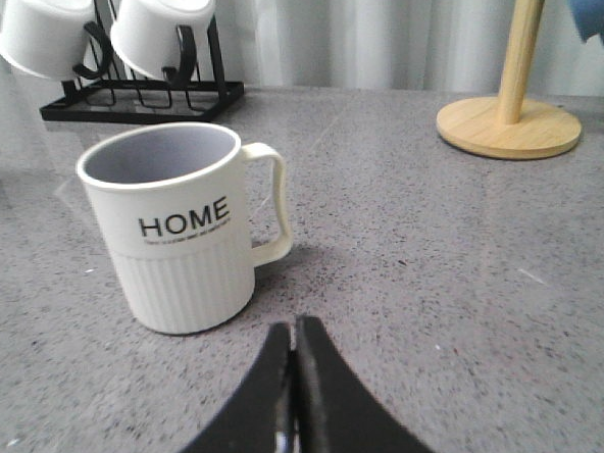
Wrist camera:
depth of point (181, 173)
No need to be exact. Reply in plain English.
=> The camera sees point (181, 173) at a depth of 0.29 m.
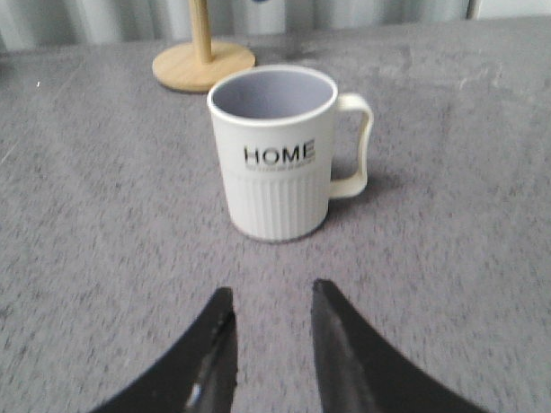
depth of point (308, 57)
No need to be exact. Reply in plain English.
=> The camera sees point (308, 57) at a depth of 0.58 m.
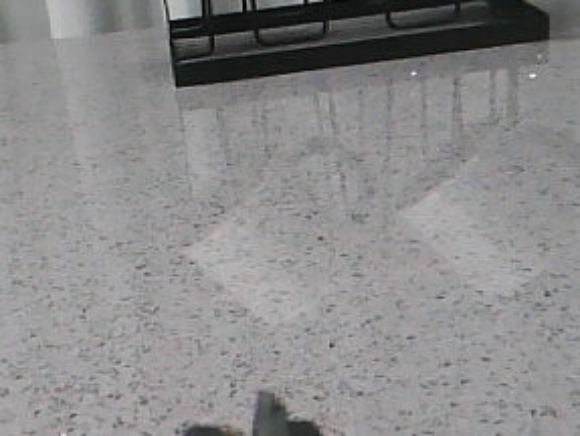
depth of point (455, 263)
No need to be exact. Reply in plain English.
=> The camera sees point (455, 263) at a depth of 0.34 m.
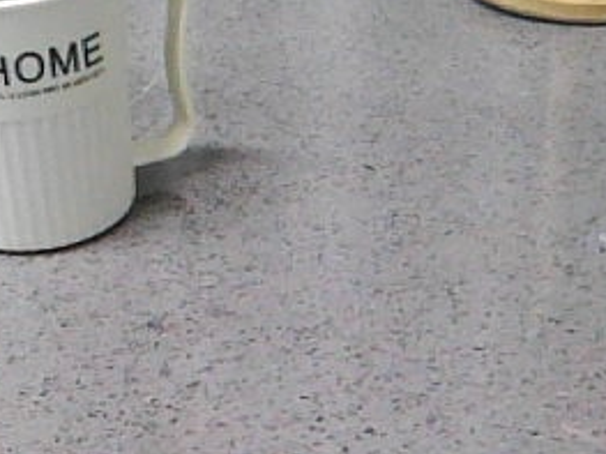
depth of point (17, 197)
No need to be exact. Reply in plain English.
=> The camera sees point (17, 197) at a depth of 0.40 m.
